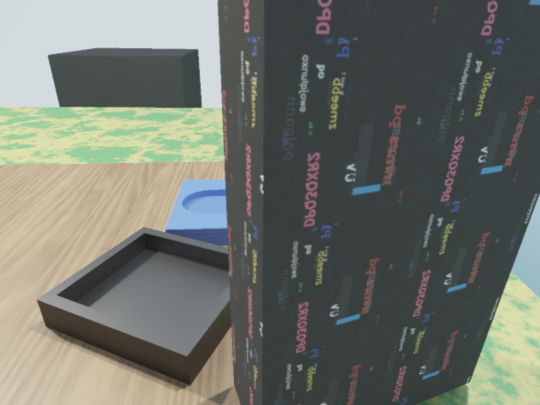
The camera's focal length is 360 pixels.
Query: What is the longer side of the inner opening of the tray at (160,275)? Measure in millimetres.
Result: About 88 millimetres.
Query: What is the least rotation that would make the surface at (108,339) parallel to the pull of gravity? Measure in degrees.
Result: About 0 deg.
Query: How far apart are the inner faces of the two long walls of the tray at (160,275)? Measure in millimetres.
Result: About 78 millimetres.
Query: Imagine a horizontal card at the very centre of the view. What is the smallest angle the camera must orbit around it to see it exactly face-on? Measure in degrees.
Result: About 64 deg.
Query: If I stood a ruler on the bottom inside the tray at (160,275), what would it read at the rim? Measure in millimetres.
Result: About 14 millimetres.
